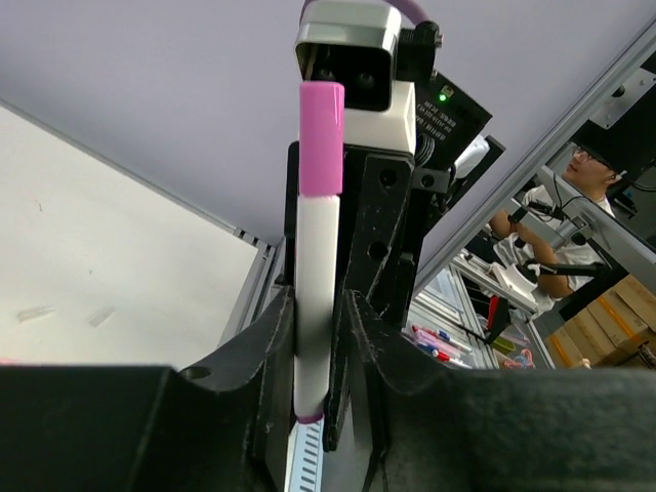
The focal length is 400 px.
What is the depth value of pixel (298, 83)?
27.5 inches
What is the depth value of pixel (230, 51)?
26.7 inches
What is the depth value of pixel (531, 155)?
29.0 inches
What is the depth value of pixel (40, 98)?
28.9 inches
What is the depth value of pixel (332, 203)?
4.5 inches
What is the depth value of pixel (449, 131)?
9.5 inches
